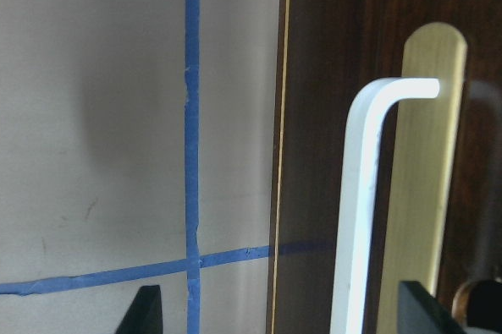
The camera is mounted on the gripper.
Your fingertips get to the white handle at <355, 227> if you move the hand 3 cm right, 3 cm up and 1 cm back.
